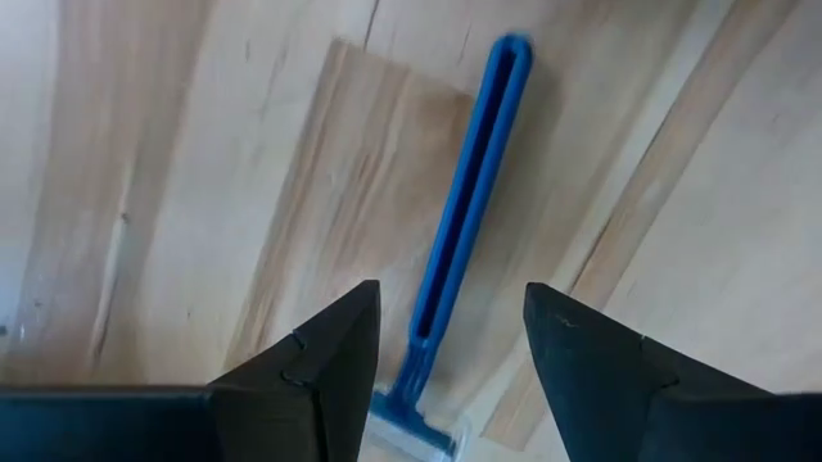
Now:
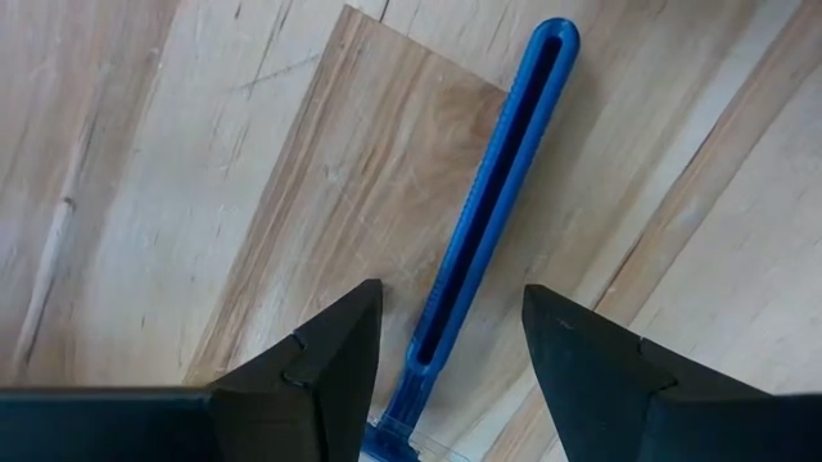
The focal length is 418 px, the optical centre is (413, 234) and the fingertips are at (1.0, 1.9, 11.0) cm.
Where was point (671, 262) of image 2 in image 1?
[641, 238]
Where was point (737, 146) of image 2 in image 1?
[693, 130]
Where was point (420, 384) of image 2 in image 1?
[423, 356]
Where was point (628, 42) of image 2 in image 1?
[581, 47]
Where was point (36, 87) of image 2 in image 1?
[95, 121]
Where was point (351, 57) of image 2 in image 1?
[342, 80]
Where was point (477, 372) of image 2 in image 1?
[475, 346]
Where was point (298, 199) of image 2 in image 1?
[308, 204]
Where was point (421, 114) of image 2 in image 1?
[406, 123]
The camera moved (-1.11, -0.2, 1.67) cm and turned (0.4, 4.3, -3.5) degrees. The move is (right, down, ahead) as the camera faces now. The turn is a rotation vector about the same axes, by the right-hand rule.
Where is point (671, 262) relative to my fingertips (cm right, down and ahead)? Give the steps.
Same point in image 1: (641, 238)
Lens distortion: small
With the camera's turn undone = (641, 238) rotated by (-0.4, -4.3, 3.5) degrees = (601, 253)
Shift in x = 601 - 671 = -70 px
Pixels from centre = 601 - 413 = 188 px
Depth = (focal length * move right - pixels from centre * move ahead) / shift = (418 * (-1.11) - 188 * 1.67) / (-70) = (-463.98 - 313.96) / (-70) = -777.94 / (-70) = 11.1 cm
Right of the camera = (x - centre x) * depth / focal length = (671 - 413) * 11.1 / 418 = 6.9 cm
Down from the camera = (y - centre y) * depth / focal length = (262 - 234) * 11.1 / 418 = 0.7 cm
Offset = (right, down, depth) - fingertips = (6.9, 0.7, 11.1) - (1.0, 1.9, 11.0) = (5.9, -1.2, 0.1) cm
Between the fingers? no
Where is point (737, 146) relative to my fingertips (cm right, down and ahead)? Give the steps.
Same point in image 1: (693, 130)
Lens distortion: small
With the camera's turn undone = (693, 130) rotated by (-0.4, -4.3, 3.5) degrees = (655, 153)
Shift in x = 655 - 737 = -82 px
Pixels from centre = 655 - 413 = 242 px
Depth = (focal length * move right - pixels from centre * move ahead) / shift = (418 * (-1.11) - 242 * 1.67) / (-82) = (-463.98 - 404.14) / (-82) = -868.12 / (-82) = 10.6 cm
Right of the camera ≈ 8.4 cm
Down from the camera ≈ -2.3 cm
Offset = (right, down, depth) - fingertips = (8.4, -2.3, 10.6) - (1.0, 1.9, 11.0) = (7.4, -4.2, -0.4) cm
Between the fingers? no
